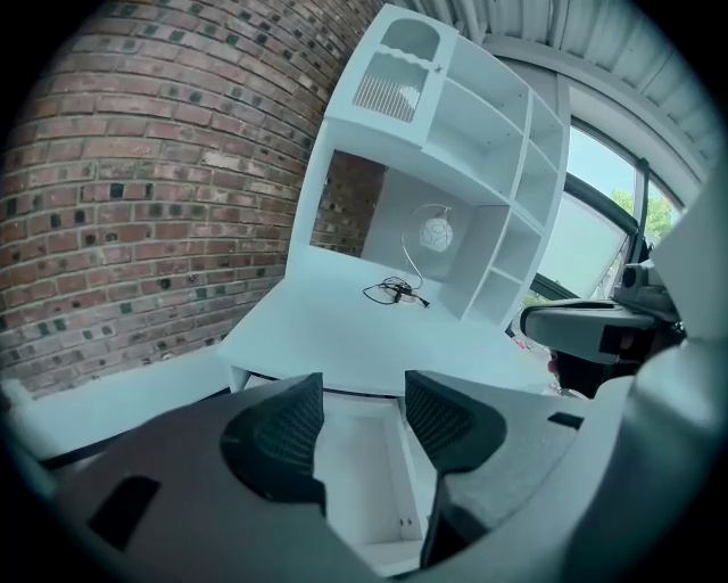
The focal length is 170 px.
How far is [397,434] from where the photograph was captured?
30.6 centimetres

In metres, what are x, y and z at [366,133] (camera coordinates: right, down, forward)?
(0.005, -0.482, 0.420)

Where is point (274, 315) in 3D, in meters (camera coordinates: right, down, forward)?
(-0.199, 0.056, 0.352)

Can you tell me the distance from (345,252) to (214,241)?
805 millimetres

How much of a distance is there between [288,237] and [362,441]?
82.4 cm

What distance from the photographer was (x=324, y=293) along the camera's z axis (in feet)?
1.751

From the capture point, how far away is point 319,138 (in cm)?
39.3

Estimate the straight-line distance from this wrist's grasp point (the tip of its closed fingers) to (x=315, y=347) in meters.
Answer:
0.230

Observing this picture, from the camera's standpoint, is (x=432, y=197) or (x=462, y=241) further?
(x=432, y=197)

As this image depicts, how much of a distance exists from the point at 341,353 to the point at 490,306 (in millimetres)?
879

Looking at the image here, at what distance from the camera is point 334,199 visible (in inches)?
34.73

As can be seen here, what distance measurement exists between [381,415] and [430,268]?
97.5cm

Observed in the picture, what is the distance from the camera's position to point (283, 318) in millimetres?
356

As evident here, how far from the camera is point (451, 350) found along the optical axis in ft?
1.445

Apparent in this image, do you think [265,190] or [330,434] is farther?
[265,190]

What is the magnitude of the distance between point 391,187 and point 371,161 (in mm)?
264

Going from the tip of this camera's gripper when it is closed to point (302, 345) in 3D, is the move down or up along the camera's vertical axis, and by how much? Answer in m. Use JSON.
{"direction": "down", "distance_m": 0.050}

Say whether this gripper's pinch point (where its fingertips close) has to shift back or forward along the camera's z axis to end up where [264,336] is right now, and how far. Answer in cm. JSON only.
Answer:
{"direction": "forward", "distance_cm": 17.8}

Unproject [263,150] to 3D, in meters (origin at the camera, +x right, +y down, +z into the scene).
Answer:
(-0.370, -0.509, 0.468)

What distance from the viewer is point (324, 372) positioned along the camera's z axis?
26.2 cm

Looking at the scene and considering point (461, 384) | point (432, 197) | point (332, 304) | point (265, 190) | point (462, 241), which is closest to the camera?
point (461, 384)

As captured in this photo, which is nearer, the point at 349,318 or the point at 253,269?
the point at 349,318

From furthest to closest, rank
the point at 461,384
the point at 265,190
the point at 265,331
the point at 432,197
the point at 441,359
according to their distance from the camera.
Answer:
the point at 432,197 > the point at 265,190 > the point at 441,359 > the point at 265,331 > the point at 461,384

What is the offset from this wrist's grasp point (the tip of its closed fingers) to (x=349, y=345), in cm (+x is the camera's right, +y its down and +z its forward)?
(-4.0, 6.1, 23.6)

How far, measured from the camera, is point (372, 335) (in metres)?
0.406

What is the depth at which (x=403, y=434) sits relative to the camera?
0.981 ft

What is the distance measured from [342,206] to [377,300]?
2.155ft
